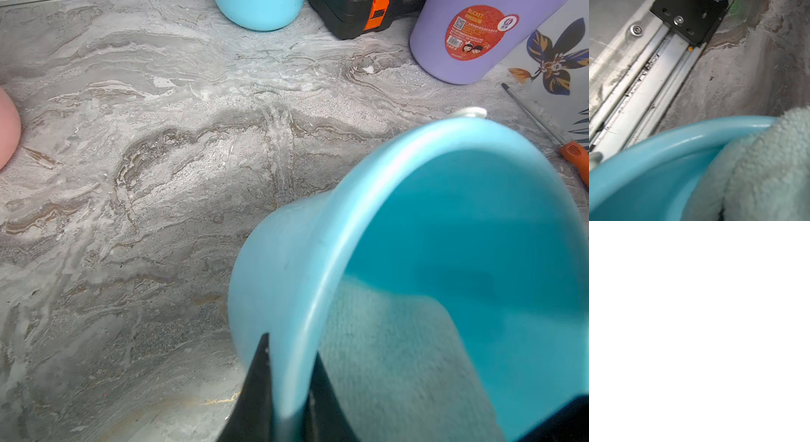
Estimate the distance from the camera to the spot at (737, 106).
About 12 in.

Checking: how far is the spot at (710, 123) from my camera right now?
Estimated at 4 in.

Which is at a greater distance from the camera, the spot at (660, 161) or the spot at (686, 20)?
The spot at (686, 20) is farther.

Camera distance of the spot at (601, 17)?
Its depth is about 10 in.

What distance is there between the spot at (686, 20) and the spot at (660, 161)?
It comes to 9 in.

